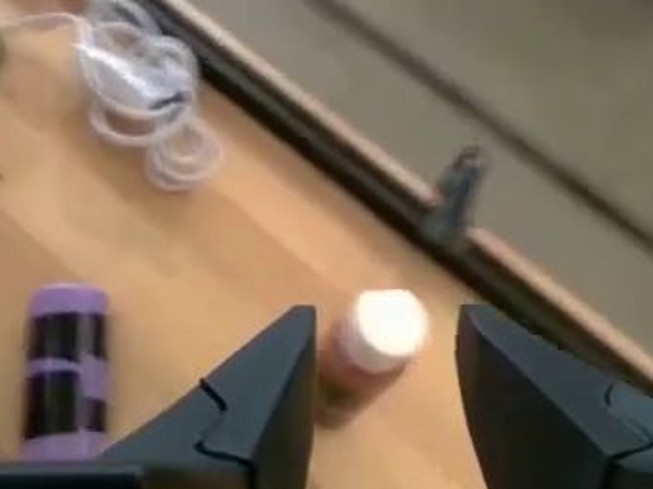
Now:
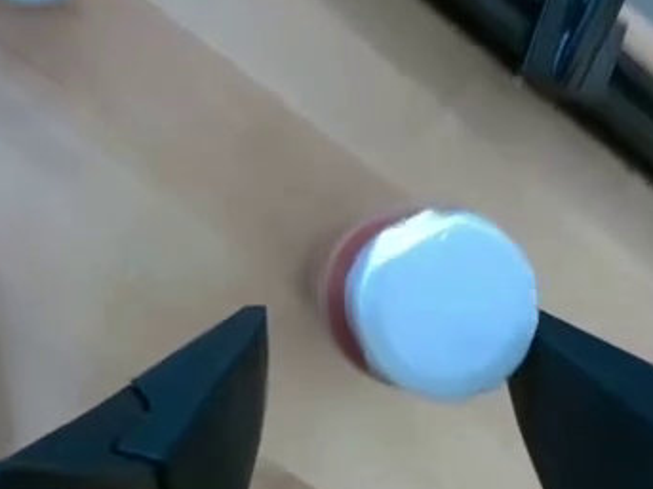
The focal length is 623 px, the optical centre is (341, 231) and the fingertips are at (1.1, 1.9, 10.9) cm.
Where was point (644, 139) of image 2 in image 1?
[482, 277]
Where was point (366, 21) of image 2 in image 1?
[339, 218]
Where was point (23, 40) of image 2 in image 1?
[160, 208]
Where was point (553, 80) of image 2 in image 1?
[434, 245]
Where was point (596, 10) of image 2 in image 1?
[454, 212]
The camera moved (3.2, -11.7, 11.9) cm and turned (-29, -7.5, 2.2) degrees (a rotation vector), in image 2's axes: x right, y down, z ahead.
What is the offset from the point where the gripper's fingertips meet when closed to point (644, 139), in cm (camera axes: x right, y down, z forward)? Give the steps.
In image 1: (482, 277)
Lens distortion: small
Corrected for the turn = (482, 277) rotated by (29, 7.5, -2.2) degrees = (588, -71)
Shift in y = -71 − 139 = -210 px
Pixels from centre = -71 − 231 = -302 px
Depth = (focal length × move down − pixels from centre × move ahead) ÷ shift = (623 × (-11.7) − (-302) × 11.9) ÷ (-210) = (-7289.1 − (-3593.8)) ÷ (-210) = -3695.3 ÷ (-210) = 17.6 cm
Right of the camera = (x − centre x) × depth ÷ focal length = (644 − 341) × 17.6 ÷ 623 = 8.6 cm
Down from the camera = (y − centre y) × depth ÷ focal length = (139 − 231) × 17.6 ÷ 623 = -2.6 cm
From the fingertips = (right, down, depth) − fingertips = (8.6, -2.6, 17.6) − (1.1, 1.9, 10.9) = (7.5, -4.5, 6.7) cm
Between the fingers? no
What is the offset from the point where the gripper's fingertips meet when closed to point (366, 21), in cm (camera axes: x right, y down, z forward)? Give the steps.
In image 1: (339, 218)
Lens distortion: small
Corrected for the turn = (339, 218) rotated by (29, 7.5, -2.2) degrees = (422, -135)
Shift in y = -135 − 21 = -156 px
Pixels from centre = -135 − 231 = -366 px
Depth = (focal length × move down − pixels from centre × move ahead) ÷ shift = (623 × (-11.7) − (-366) × 11.9) ÷ (-156) = (-7289.1 − (-4355.4)) ÷ (-156) = -2933.7 ÷ (-156) = 18.8 cm
Right of the camera = (x − centre x) × depth ÷ focal length = (366 − 341) × 18.8 ÷ 623 = 0.8 cm
Down from the camera = (y − centre y) × depth ÷ focal length = (21 − 231) × 18.8 ÷ 623 = -6.3 cm
From the fingertips = (right, down, depth) − fingertips = (0.8, -6.3, 18.8) − (1.1, 1.9, 10.9) = (-0.3, -8.2, 7.9) cm
Between the fingers? no
